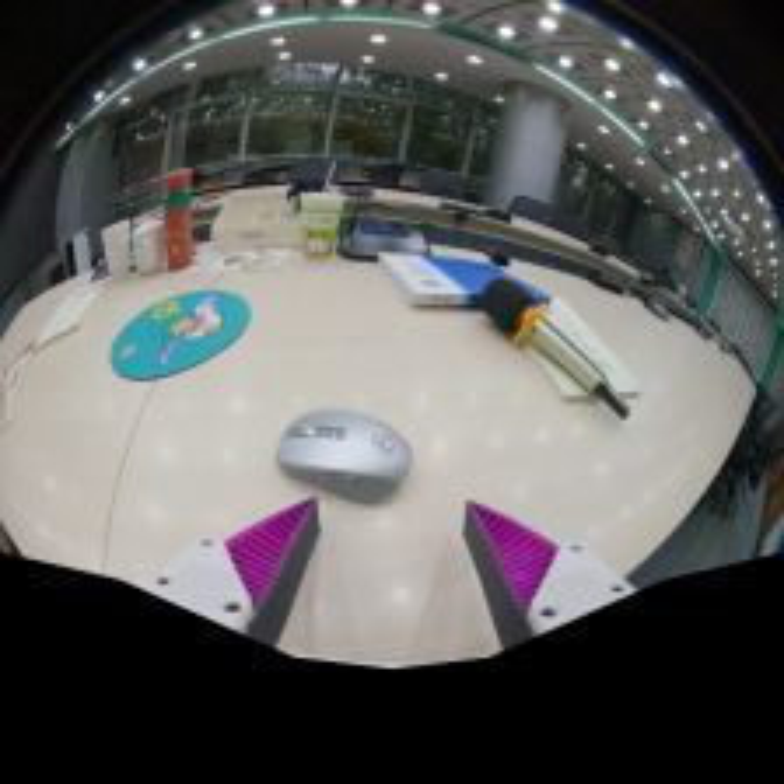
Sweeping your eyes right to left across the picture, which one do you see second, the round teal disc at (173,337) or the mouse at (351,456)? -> the round teal disc
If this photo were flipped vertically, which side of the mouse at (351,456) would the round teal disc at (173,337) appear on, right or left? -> left
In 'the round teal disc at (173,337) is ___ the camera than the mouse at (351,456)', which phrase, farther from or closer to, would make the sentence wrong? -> closer to
